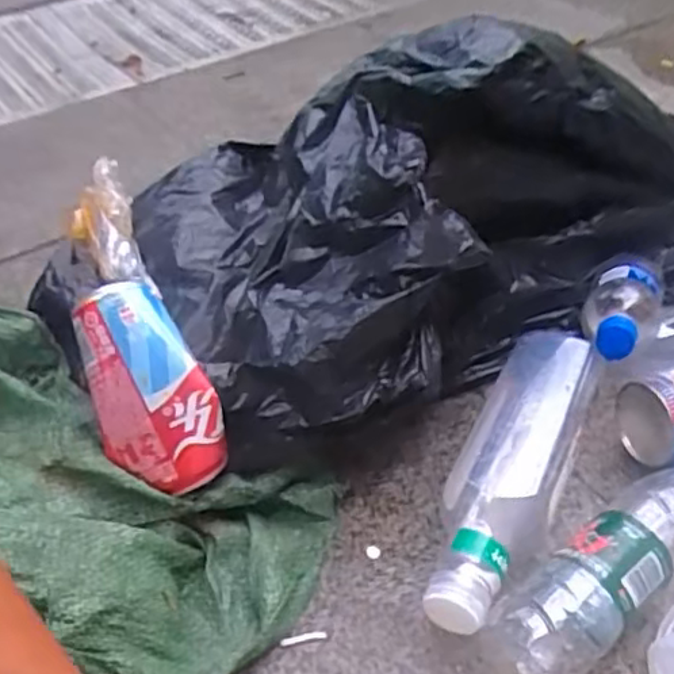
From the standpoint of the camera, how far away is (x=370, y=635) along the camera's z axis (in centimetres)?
51.2

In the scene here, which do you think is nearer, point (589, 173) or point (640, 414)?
point (640, 414)

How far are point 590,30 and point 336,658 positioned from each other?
1.164m

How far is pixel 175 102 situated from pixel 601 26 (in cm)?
71.7

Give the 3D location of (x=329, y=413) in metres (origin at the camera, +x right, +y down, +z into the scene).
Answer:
(-0.005, 0.052, 0.530)

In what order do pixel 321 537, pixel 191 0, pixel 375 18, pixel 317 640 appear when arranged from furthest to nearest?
pixel 191 0 > pixel 375 18 > pixel 321 537 > pixel 317 640

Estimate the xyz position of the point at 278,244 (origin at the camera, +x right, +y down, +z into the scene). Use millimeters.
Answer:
(-43, -67, 591)

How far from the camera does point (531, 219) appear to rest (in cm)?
67.8

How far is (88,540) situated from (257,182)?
334 mm

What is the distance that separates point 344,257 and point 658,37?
0.919m

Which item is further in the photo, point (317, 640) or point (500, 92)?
point (500, 92)

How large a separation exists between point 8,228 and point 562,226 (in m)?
0.602

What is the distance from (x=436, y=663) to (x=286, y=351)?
22.7 cm

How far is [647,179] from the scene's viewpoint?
686 millimetres

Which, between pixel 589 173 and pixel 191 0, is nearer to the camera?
pixel 589 173

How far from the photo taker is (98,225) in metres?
0.617

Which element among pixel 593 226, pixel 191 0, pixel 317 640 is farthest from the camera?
pixel 191 0

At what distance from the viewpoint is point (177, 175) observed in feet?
2.181

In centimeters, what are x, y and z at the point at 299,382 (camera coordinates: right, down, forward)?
(-2.5, 3.1, 53.3)

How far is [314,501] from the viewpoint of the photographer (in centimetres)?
57.6

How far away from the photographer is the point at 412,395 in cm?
54.2

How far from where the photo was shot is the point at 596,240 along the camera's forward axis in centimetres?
70.9

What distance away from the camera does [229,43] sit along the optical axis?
1.294 m
